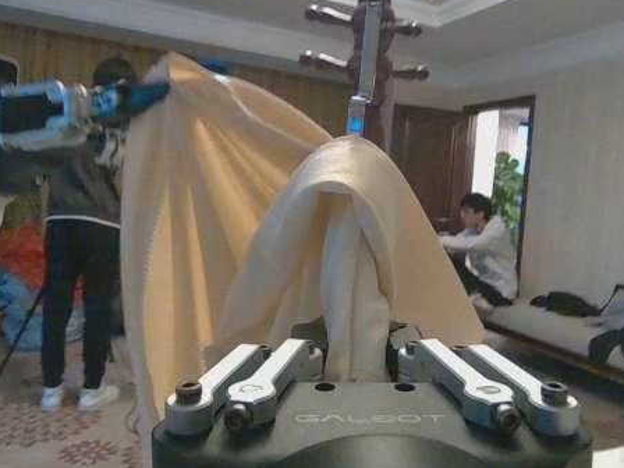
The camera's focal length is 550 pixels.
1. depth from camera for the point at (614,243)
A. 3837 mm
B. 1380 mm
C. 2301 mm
A. 3837 mm
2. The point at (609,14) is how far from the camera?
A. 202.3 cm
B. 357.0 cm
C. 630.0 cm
B. 357.0 cm
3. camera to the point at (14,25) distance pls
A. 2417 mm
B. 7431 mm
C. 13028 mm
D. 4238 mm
D. 4238 mm
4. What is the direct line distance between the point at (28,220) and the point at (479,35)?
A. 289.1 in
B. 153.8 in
B. 153.8 in
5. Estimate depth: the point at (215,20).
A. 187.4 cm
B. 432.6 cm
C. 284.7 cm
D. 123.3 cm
B. 432.6 cm
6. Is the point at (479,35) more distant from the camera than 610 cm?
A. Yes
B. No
B. No
